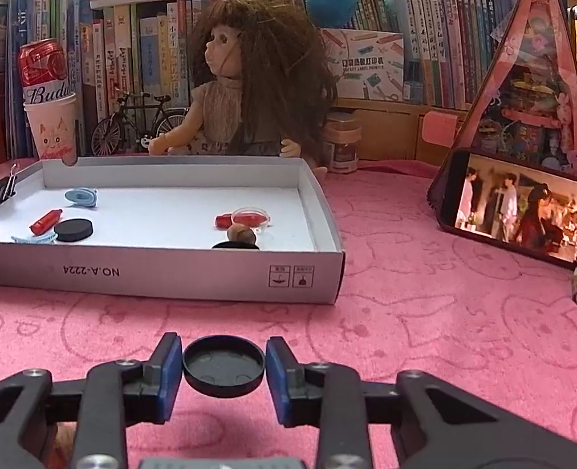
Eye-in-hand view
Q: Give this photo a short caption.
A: Gripper with black cap near box
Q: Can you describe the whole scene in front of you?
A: My gripper is over a pink cloth, with a round black cap between its jaws. Beyond it is a shallow white box holding a few small objects, with a long-haired doll and a small model bicycle behind it. Rows of books fill the background, and a phone on the right is showing a video.
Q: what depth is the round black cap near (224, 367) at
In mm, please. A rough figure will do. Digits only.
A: 143
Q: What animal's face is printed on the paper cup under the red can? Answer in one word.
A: Cat
